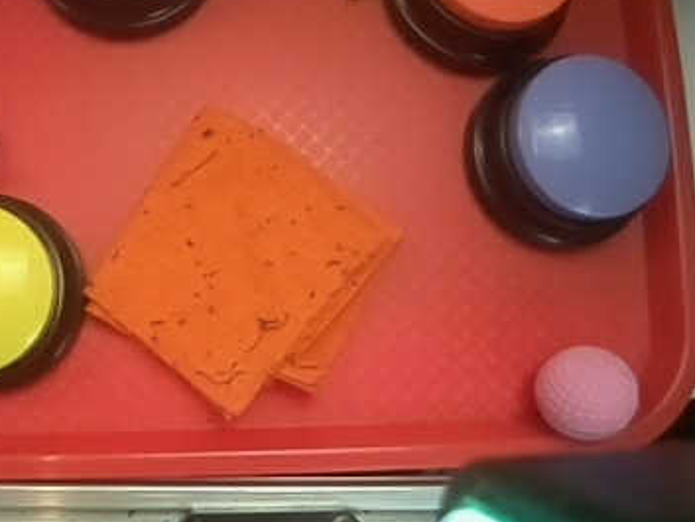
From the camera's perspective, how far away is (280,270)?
29.6 cm

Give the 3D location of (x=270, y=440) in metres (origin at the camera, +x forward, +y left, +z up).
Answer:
(0.295, 0.033, -0.082)

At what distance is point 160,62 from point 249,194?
83mm

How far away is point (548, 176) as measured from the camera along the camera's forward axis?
0.319 metres

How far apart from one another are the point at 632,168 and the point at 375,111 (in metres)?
0.121

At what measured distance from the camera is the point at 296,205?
30.4 cm

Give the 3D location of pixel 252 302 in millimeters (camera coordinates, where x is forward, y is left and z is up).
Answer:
(291, 41, -18)

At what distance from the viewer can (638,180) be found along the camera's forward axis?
1.079 feet

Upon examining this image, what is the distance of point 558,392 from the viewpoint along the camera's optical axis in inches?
12.54

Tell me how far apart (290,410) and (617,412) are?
14.9 centimetres

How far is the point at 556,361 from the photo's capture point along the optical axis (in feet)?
1.070

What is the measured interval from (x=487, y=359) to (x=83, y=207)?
20.9cm

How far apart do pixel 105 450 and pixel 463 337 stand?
0.180 meters

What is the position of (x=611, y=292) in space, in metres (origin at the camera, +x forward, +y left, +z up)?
(0.354, -0.133, -0.016)

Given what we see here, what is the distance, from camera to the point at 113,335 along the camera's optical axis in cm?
28.9

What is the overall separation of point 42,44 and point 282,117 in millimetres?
124

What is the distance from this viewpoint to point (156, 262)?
0.288 metres

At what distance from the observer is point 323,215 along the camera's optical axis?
12.01 inches
